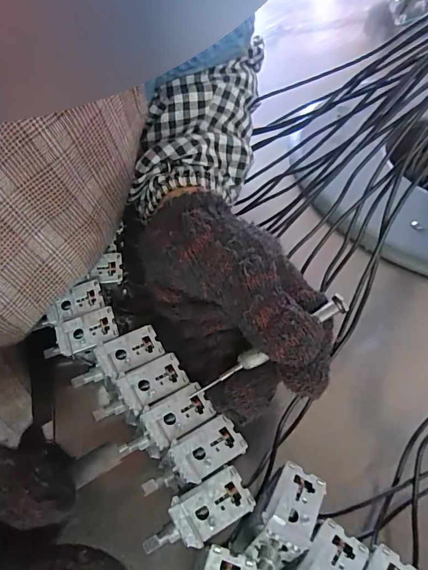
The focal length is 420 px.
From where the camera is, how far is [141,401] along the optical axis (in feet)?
0.74

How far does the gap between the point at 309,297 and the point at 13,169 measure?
17.3cm

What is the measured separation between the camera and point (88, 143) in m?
0.23

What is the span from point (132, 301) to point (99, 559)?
0.597ft

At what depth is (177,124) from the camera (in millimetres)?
300

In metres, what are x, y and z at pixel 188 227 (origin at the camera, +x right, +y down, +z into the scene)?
(-0.016, -0.032, 0.238)

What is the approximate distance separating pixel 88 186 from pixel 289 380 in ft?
0.51

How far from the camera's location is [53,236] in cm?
23.5

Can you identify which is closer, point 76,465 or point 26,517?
point 26,517

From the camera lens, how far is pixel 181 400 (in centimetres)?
22.6

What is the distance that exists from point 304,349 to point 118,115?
166mm

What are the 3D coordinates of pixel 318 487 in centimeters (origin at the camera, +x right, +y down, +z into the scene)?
(4.9, 10.0, 21.1)

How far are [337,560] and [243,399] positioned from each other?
0.262 ft

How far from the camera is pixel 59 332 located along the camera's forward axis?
0.817ft

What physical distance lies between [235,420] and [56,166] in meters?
0.17

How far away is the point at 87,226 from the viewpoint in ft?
0.81

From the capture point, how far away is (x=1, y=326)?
0.22 m

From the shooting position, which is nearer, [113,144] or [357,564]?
[357,564]

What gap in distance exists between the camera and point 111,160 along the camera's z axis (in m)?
0.25

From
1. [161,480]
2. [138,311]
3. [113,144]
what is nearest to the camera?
[161,480]

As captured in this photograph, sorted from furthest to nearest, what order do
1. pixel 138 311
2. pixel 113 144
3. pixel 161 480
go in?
pixel 138 311 → pixel 113 144 → pixel 161 480

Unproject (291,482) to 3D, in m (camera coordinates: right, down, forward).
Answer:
(0.036, 0.097, 0.209)
